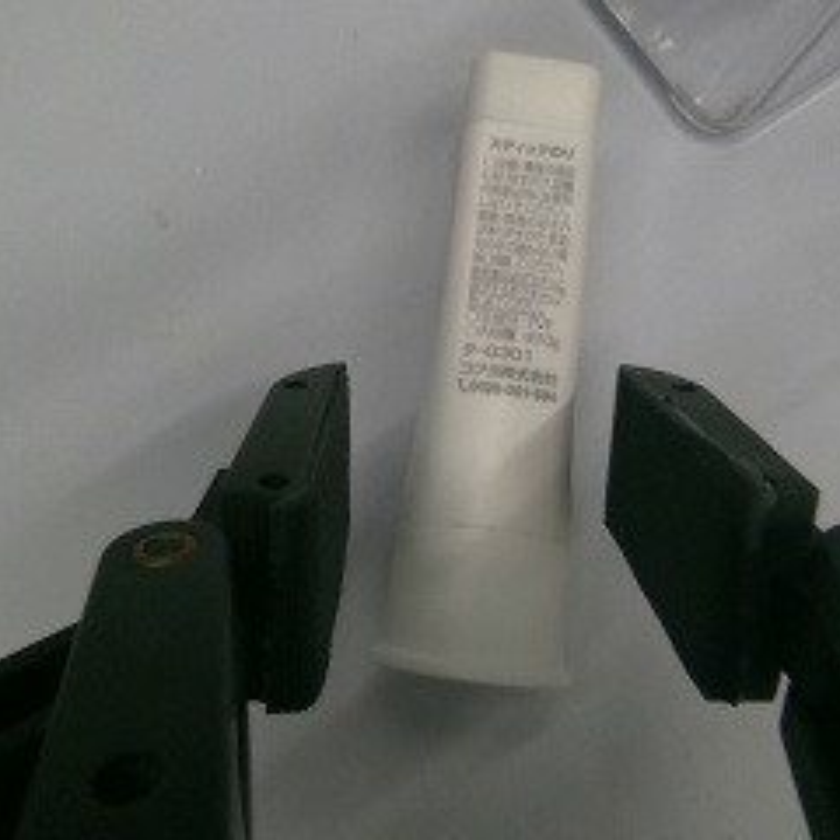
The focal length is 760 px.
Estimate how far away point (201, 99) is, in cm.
12.9
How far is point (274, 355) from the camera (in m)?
0.12
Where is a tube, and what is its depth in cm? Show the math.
Position in the image: (495, 351)
Edge pixels: (471, 681), (504, 55)
Apparent size = √((504 − 471)² + (681 − 55)²) = 627 px
Physical size ≈ 8.6 cm
Distance from the camera = focal length × physical size ÷ apparent size = 760 × 8.6 ÷ 627 = 10.4 cm
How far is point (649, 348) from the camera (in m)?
0.12
